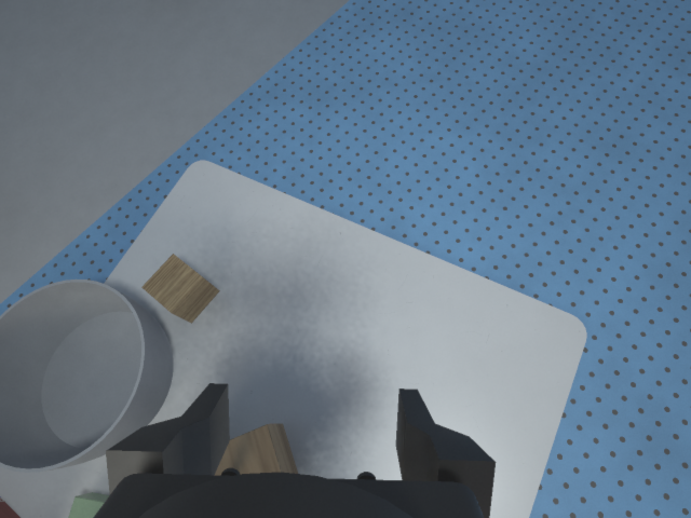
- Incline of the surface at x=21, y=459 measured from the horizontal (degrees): 88
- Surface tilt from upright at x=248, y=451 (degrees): 90
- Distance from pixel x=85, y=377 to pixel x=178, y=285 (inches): 4
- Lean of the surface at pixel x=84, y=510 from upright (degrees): 90
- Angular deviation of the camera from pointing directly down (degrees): 22
